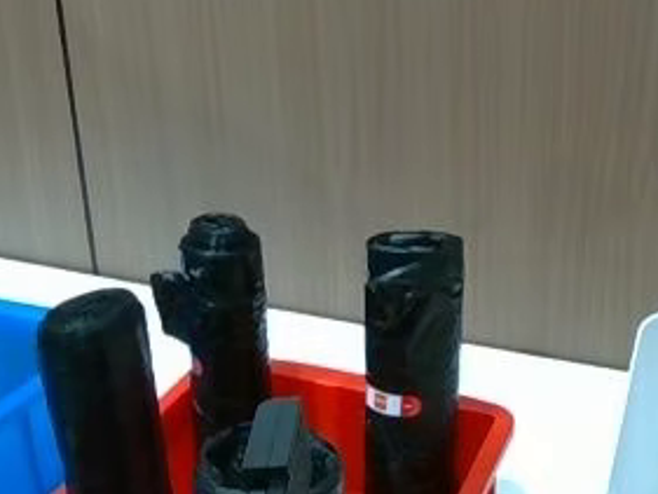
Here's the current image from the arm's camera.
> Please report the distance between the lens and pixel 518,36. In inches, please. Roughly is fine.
22 inches
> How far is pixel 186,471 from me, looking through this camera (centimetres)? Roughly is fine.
51 centimetres
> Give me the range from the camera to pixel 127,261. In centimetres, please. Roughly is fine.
78 centimetres
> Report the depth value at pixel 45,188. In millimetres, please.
779 millimetres
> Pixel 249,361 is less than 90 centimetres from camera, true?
yes
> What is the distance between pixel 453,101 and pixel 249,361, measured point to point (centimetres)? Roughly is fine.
22 centimetres
